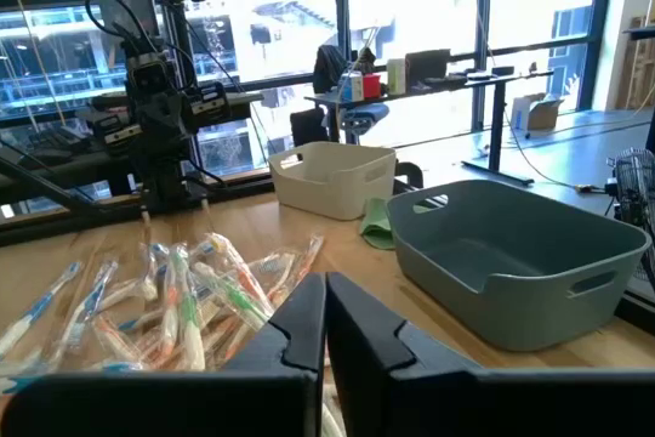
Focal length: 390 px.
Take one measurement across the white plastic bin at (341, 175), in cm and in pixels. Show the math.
Real size ≈ 20.0 cm
Edges: (271, 174), (392, 187)
Size in the image = √((392 - 271)² + (187 - 174)²) = 122 px
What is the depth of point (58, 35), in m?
3.189
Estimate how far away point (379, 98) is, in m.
2.422
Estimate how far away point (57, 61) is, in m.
3.235
